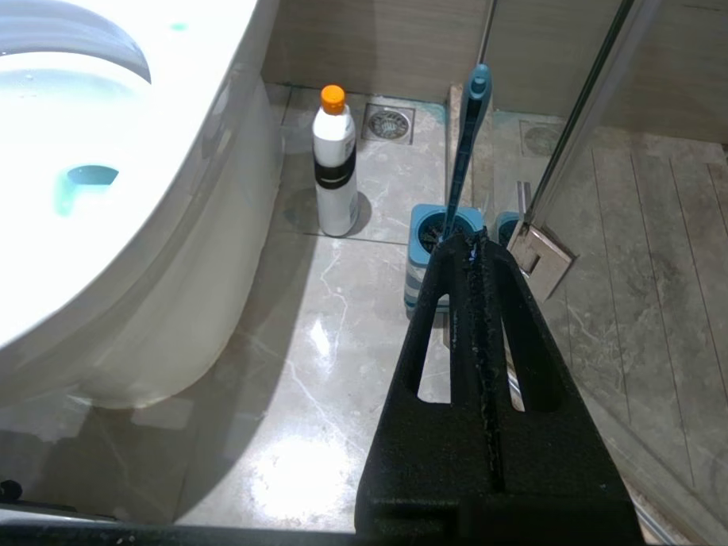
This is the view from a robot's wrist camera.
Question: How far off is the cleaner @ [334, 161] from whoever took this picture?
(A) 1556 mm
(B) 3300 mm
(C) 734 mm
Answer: (C) 734 mm

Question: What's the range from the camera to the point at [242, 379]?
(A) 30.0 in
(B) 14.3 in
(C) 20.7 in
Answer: (A) 30.0 in

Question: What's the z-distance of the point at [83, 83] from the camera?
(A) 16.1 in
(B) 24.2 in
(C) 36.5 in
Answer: (B) 24.2 in

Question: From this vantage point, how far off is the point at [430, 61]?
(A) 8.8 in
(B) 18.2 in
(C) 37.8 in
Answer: (C) 37.8 in

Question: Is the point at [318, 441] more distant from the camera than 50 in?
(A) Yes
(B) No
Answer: (B) No

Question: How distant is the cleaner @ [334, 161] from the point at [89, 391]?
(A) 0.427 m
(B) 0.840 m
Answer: (A) 0.427 m

